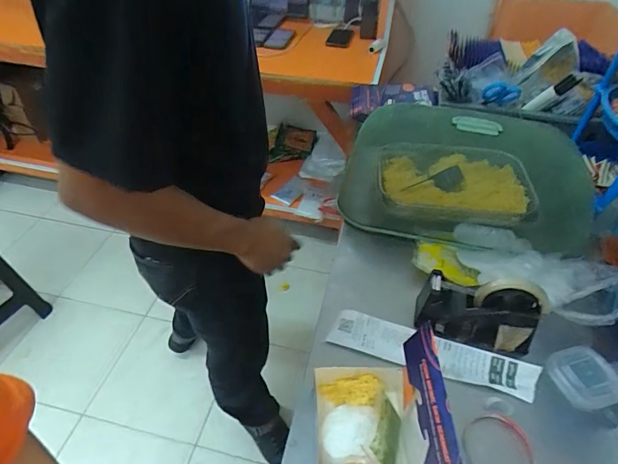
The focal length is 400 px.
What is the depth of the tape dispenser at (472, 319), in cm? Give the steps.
Edge pixels: (418, 295), (538, 325)
Actual span ≈ 17.3 cm
Span in pixels = sqrt((538 - 418)^2 + (325 - 295)^2) = 124 px
Distance from the camera = focal length * actual span / span in pixels = 400 * 17.3 / 124 = 55.8 cm
